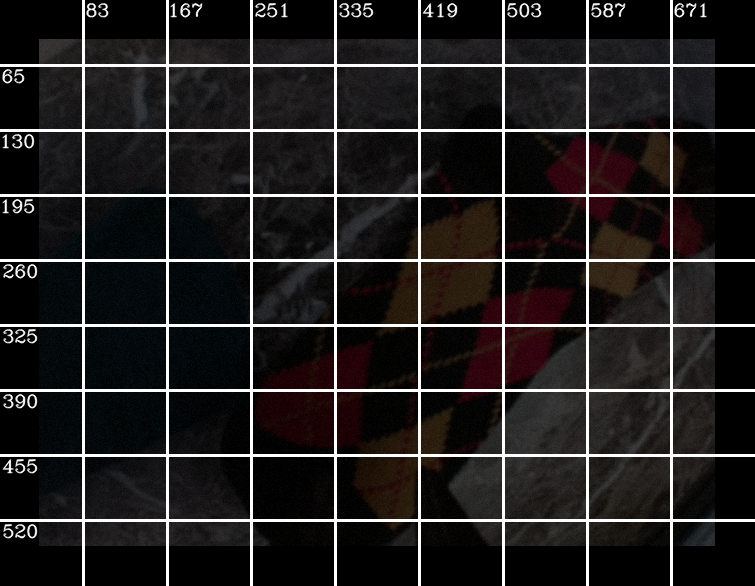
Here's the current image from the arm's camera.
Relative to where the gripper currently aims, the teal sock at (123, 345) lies 87 mm left and 25 mm up.
